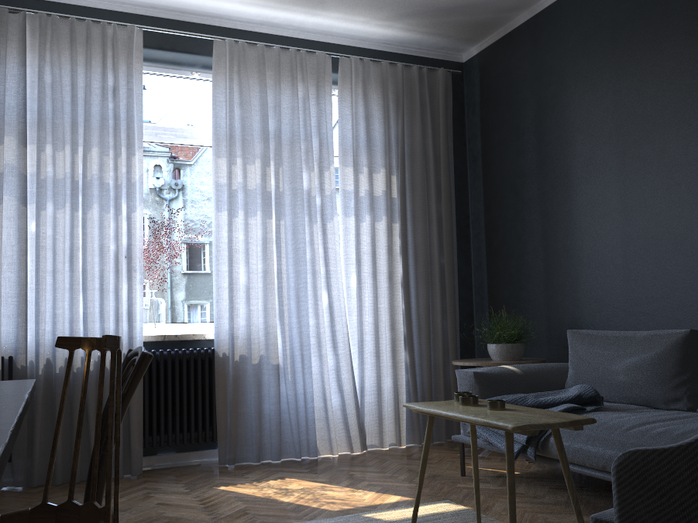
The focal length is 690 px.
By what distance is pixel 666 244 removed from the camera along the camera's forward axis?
144 inches

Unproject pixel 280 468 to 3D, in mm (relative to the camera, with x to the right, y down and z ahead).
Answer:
(-417, 1267, 4184)

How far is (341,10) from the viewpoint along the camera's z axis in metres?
4.70

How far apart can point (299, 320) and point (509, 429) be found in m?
2.64

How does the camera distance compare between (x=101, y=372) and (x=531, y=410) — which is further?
(x=531, y=410)

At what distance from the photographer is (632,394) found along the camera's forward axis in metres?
3.35

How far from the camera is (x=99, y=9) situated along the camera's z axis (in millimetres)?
4475

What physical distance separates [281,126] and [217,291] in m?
1.21

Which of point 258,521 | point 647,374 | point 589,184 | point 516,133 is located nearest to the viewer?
point 258,521

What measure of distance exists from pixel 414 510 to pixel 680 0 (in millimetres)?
2937

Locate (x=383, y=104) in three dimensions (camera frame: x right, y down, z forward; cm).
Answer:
(25, -114, 502)

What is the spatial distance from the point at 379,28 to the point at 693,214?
102 inches

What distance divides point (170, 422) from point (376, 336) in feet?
4.87

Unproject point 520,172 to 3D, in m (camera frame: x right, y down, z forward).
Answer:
(1.21, -0.63, 4.84)

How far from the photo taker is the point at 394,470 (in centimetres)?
403

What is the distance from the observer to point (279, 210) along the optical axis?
4.58m

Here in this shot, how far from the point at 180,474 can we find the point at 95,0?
303cm

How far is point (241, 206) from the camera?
4.53 m

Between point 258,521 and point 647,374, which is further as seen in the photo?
point 647,374

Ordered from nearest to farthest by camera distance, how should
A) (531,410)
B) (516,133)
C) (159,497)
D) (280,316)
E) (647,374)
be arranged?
(531,410) → (647,374) → (159,497) → (280,316) → (516,133)

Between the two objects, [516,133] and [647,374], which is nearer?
[647,374]

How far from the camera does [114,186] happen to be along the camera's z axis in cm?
421

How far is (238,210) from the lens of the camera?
4.52 m
